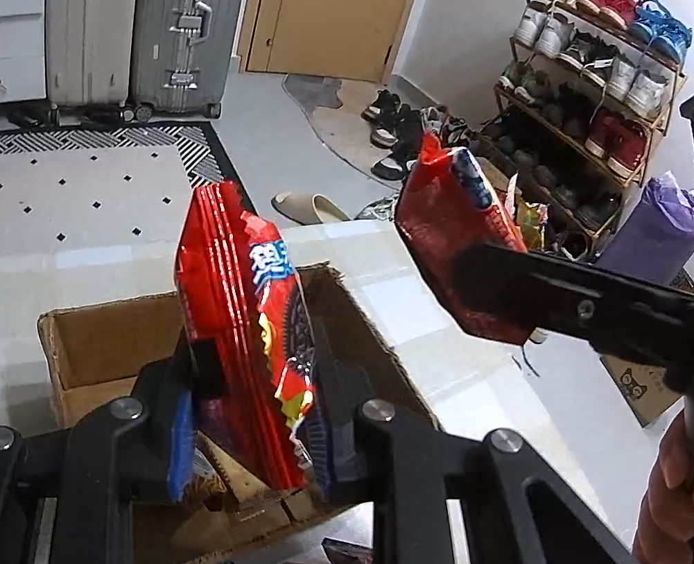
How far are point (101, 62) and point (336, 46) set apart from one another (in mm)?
1461

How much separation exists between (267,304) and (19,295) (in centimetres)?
36.1

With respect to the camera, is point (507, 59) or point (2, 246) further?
point (507, 59)

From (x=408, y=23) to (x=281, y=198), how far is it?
1.800 m

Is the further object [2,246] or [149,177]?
[149,177]

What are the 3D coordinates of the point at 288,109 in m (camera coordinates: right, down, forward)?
(-0.250, -0.787, 1.836)

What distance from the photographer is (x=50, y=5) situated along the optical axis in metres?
0.897

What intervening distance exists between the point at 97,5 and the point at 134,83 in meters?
0.347

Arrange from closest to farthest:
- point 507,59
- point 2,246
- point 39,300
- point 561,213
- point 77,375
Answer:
point 77,375, point 39,300, point 2,246, point 561,213, point 507,59

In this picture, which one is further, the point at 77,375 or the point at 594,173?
the point at 594,173

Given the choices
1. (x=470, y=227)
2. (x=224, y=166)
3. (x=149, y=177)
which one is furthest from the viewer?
(x=224, y=166)

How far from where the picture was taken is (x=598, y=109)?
134.9 centimetres

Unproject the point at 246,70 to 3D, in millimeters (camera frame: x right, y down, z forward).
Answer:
(-506, -1123, 2036)

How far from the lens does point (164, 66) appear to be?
1271 mm

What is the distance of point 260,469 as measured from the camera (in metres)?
0.095

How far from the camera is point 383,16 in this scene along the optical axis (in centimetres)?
220.5

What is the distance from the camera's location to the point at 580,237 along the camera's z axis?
1570mm

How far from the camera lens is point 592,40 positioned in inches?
50.88

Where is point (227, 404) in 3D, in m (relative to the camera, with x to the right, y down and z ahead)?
(-0.027, 0.029, 0.095)

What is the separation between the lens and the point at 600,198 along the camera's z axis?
4.890 feet

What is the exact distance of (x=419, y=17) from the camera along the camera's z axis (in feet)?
7.561

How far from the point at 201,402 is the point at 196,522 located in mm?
217

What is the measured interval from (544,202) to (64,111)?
1.908 metres
